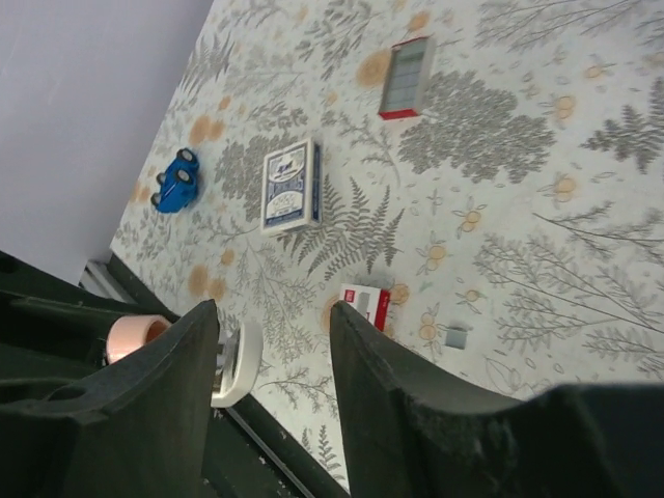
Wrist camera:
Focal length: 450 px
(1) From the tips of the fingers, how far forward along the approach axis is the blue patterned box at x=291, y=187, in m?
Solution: 0.253 m.
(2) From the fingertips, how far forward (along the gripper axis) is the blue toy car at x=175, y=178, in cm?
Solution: 34.4 cm.
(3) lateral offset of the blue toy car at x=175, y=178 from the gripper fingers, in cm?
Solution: 12.2 cm left.
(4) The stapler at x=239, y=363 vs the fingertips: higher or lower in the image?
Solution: Lower.
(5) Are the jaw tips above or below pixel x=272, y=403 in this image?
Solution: Above.
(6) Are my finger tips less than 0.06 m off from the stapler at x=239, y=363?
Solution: Yep.
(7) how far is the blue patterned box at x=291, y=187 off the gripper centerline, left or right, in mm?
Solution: 16 mm right.
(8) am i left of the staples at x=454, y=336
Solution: Yep.
